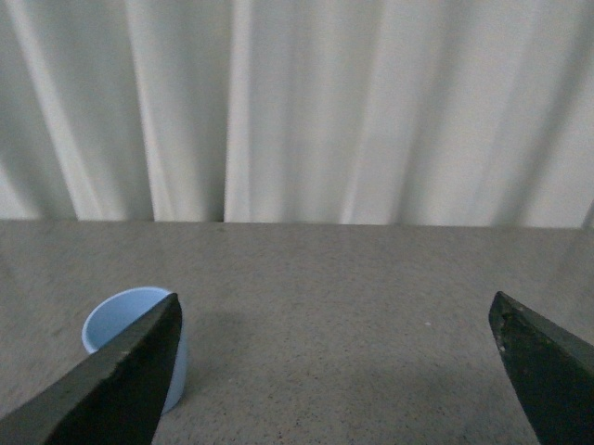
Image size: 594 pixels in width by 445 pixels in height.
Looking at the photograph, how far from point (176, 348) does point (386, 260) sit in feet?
1.651

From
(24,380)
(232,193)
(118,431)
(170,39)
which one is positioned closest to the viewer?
(118,431)

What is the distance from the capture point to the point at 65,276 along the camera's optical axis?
0.516 metres

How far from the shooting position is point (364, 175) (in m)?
0.612

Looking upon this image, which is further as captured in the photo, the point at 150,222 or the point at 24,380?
the point at 150,222

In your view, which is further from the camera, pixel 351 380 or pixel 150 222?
pixel 150 222

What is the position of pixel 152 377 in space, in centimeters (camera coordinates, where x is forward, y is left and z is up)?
(8.3, 3.2, -3.4)

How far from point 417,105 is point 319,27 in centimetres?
18.2

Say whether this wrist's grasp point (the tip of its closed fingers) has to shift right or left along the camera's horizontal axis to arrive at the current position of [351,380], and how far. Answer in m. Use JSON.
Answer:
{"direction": "right", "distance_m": 0.048}

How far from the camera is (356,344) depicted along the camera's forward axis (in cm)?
42.3

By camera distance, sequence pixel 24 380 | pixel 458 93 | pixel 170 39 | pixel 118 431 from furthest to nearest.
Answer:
pixel 458 93 → pixel 170 39 → pixel 24 380 → pixel 118 431

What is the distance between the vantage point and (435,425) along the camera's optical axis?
341mm

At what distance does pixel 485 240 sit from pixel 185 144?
0.519m

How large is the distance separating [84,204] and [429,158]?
1.915ft

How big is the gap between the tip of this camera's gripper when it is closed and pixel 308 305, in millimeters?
384

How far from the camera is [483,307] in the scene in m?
0.483

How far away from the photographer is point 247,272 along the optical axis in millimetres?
533

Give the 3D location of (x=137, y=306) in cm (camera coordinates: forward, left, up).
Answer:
(34.9, 15.0, -7.4)

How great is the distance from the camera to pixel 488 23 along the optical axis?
473mm

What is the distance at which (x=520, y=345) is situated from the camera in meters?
0.087

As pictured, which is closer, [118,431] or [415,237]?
[118,431]

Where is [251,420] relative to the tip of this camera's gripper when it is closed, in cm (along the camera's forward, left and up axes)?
(24.1, 5.0, -15.8)

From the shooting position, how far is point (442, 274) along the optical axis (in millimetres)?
541

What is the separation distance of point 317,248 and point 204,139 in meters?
0.251

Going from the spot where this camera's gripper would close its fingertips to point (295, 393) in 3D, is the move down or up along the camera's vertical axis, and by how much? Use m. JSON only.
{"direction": "down", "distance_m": 0.144}

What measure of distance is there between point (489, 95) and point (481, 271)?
0.256m

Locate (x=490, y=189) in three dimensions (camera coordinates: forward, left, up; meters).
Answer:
(0.625, -0.329, 0.065)
